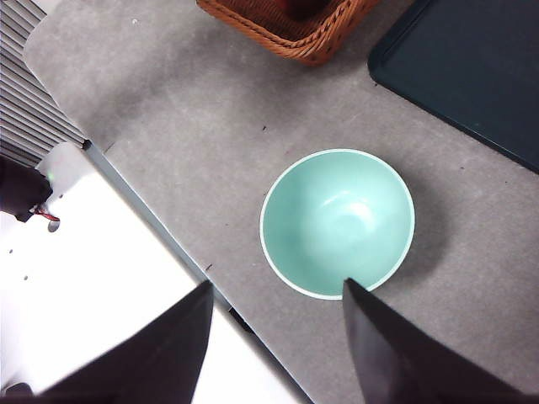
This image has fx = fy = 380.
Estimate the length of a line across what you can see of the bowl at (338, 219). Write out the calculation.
True size ≈ 12.3 cm
Edge pixels: (262, 244), (412, 201)
Apparent size = √((412 − 262)² + (244 − 201)²) = 156 px
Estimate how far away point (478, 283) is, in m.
0.294
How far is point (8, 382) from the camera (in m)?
0.421
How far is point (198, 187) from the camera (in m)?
0.415
